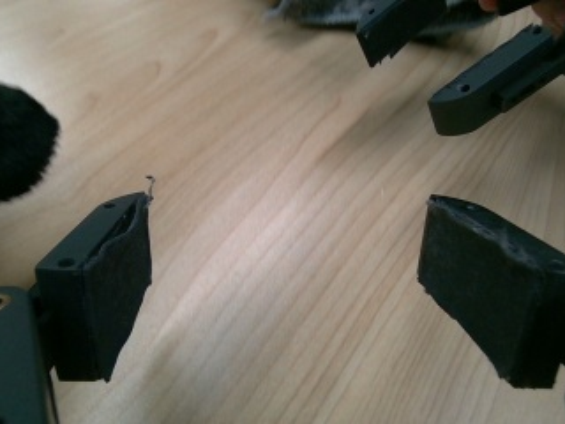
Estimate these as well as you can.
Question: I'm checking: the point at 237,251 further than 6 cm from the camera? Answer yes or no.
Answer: Yes

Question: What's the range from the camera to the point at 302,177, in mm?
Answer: Around 178 mm.

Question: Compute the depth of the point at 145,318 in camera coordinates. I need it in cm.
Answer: That's 12.8 cm.

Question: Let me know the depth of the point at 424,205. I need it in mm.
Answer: I'd say 181 mm.

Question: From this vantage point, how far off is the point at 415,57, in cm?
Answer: About 25.5 cm from the camera.

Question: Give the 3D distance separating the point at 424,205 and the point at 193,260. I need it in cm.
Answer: 10.7 cm or so.

